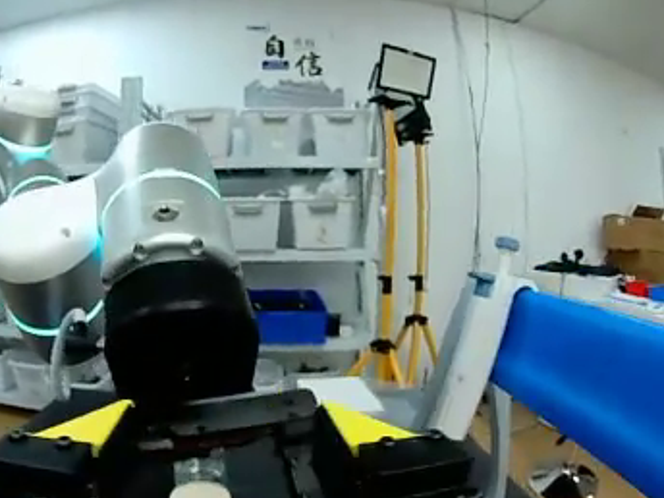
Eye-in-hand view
Q: Judging by depth only, is the point at (141, 485) nearer to the viewer than the point at (412, 99)? (yes/no)
A: yes
Q: How much distance separates the camera from the point at (313, 126)?
A: about 1.86 m
Q: What's the camera depth reading for the point at (460, 124)?
A: about 2.52 m
Q: What distance is there between the point at (141, 485) and the point at (267, 294)?
A: about 1.88 m
Q: Straight-line distance, the point at (313, 126) to the point at (180, 82)?
A: about 0.98 m
